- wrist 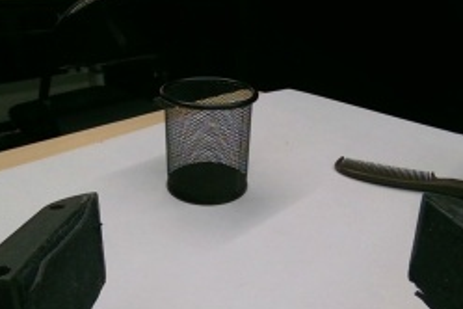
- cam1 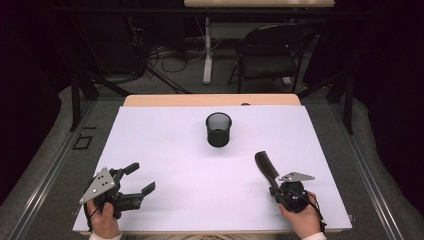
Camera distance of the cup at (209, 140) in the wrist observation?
Approximately 0.355 meters.

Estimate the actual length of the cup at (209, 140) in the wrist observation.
Approximately 0.126 meters.

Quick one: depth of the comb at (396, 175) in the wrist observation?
Approximately 0.433 meters.

